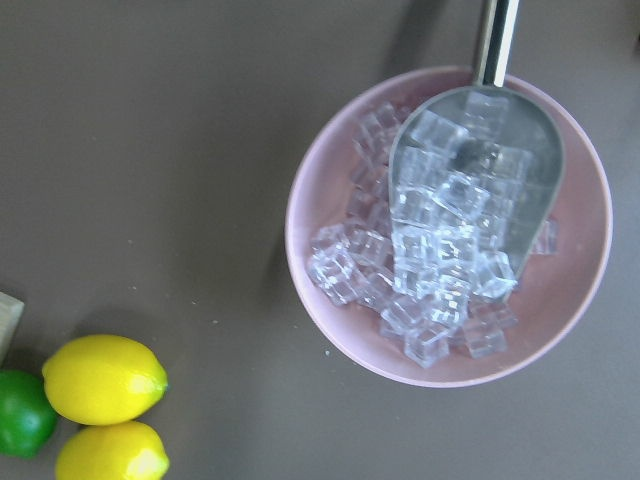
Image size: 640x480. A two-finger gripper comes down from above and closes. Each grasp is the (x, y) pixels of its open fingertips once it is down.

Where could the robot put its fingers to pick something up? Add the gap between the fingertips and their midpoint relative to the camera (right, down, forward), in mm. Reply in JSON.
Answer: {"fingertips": [[61, 340], [148, 415]], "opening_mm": 90, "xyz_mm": [-171, 111, 366]}

